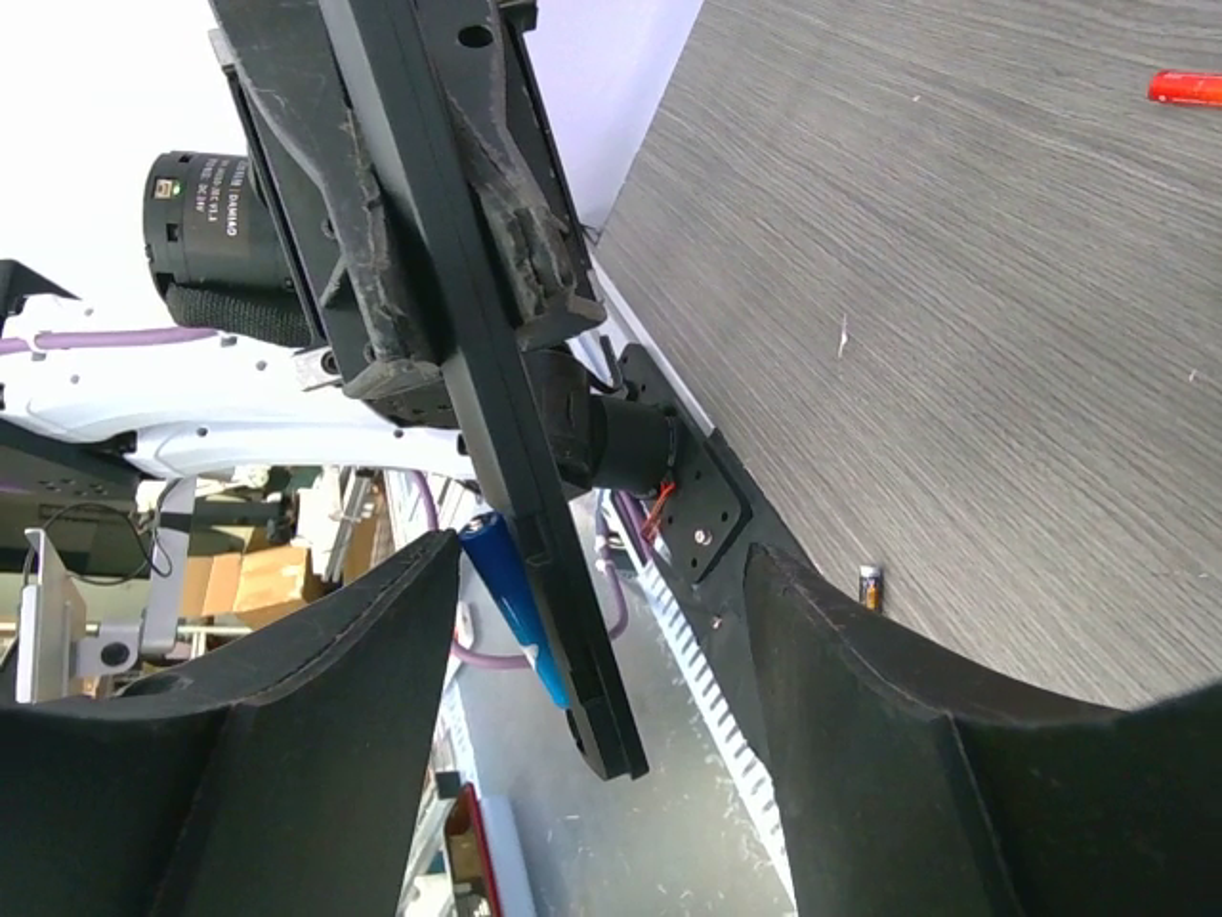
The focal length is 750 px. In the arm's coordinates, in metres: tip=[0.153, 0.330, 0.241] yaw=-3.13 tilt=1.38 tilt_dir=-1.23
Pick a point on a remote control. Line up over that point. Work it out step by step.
Remote control: pixel (478, 383)
Going straight down, the gripper lands at: (1156, 617)
Gap right in the image ≈ 0.028 m (as if seen from straight overhead; perspective puts the point's pixel left of the landing spot)
Gap up in the image ≈ 0.017 m
Image right, in the arm's axes = (cos(yaw), sin(yaw)) = (cos(-3.13), sin(-3.13)) = (-1.000, -0.012)
Image up, in the arm's axes = (-sin(yaw), cos(yaw)) = (0.012, -1.000)
Move = gap right × image right + gap up × image up = 0.028 × (-1.000, -0.012) + 0.017 × (0.012, -1.000) = (-0.028, -0.017) m
Target = tip + move = (0.153, 0.330) + (-0.028, -0.017) = (0.125, 0.313) m
Distance to move = √((-0.028)² + (-0.017)²) = 0.033 m
Already lined up (within 0.02 m)? 0.033 ≥ 0.02, so no
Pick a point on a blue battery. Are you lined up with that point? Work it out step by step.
Blue battery: pixel (520, 616)
Going straight down, the gripper lands at: (1156, 617)
Gap right in the image ≈ 0.000 m
Gap up in the image ≈ -0.014 m
Image right, in the arm's axes = (cos(yaw), sin(yaw)) = (cos(-3.13), sin(-3.13)) = (-1.000, -0.012)
Image up, in the arm's axes = (-sin(yaw), cos(yaw)) = (0.012, -1.000)
Move = gap right × image right + gap up × image up = 0.000 × (-1.000, -0.012) + (-0.014) × (0.012, -1.000) = (0.000, 0.014) m
Target = tip + move = (0.153, 0.330) + (0.000, 0.014) = (0.153, 0.344) m
Distance to move = √(0.000² + 0.014²) = 0.014 m
Lined up (within 0.02 m)? 0.014 < 0.02, so yes
